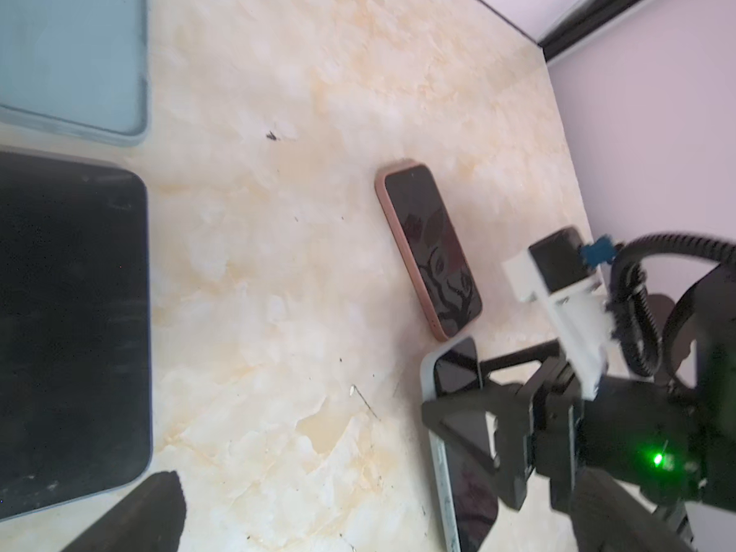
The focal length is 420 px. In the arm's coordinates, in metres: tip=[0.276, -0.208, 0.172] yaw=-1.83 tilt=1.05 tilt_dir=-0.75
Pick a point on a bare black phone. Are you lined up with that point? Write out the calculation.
Bare black phone: pixel (51, 337)
Going straight down, the gripper lands at: (166, 473)
Error right in the image ≈ -0.061 m
Error up in the image ≈ 0.053 m
Image right, in the arm's axes = (cos(yaw), sin(yaw)) = (cos(-1.83), sin(-1.83)) = (-0.256, -0.967)
Image up, in the arm's axes = (-sin(yaw), cos(yaw)) = (0.967, -0.256)
Move = error right × image right + error up × image up = -0.061 × (-0.256, -0.967) + 0.053 × (0.967, -0.256) = (0.067, 0.045) m
Goal = tip + move = (0.276, -0.208) + (0.067, 0.045) = (0.343, -0.163) m
Distance to move = √(0.067² + 0.045²) = 0.081 m
Lined up (within 0.02 m)? 0.081 ≥ 0.02, so no
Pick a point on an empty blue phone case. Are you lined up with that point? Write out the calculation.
Empty blue phone case: pixel (58, 23)
Going straight down, the gripper lands at: (166, 473)
Error right in the image ≈ -0.096 m
Error up in the image ≈ 0.209 m
Image right, in the arm's axes = (cos(yaw), sin(yaw)) = (cos(-1.83), sin(-1.83)) = (-0.256, -0.967)
Image up, in the arm's axes = (-sin(yaw), cos(yaw)) = (0.967, -0.256)
Move = error right × image right + error up × image up = -0.096 × (-0.256, -0.967) + 0.209 × (0.967, -0.256) = (0.227, 0.039) m
Goal = tip + move = (0.276, -0.208) + (0.227, 0.039) = (0.503, -0.169) m
Distance to move = √(0.227² + 0.039²) = 0.230 m
Lined up (within 0.02 m)? 0.230 ≥ 0.02, so no
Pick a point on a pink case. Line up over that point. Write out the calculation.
Pink case: pixel (428, 247)
Going straight down, the gripper lands at: (166, 473)
Error right in the image ≈ 0.188 m
Error up in the image ≈ 0.165 m
Image right, in the arm's axes = (cos(yaw), sin(yaw)) = (cos(-1.83), sin(-1.83)) = (-0.256, -0.967)
Image up, in the arm's axes = (-sin(yaw), cos(yaw)) = (0.967, -0.256)
Move = error right × image right + error up × image up = 0.188 × (-0.256, -0.967) + 0.165 × (0.967, -0.256) = (0.111, -0.224) m
Goal = tip + move = (0.276, -0.208) + (0.111, -0.224) = (0.387, -0.432) m
Distance to move = √(0.111² + (-0.224)²) = 0.250 m
Already lined up (within 0.02 m)? 0.250 ≥ 0.02, so no
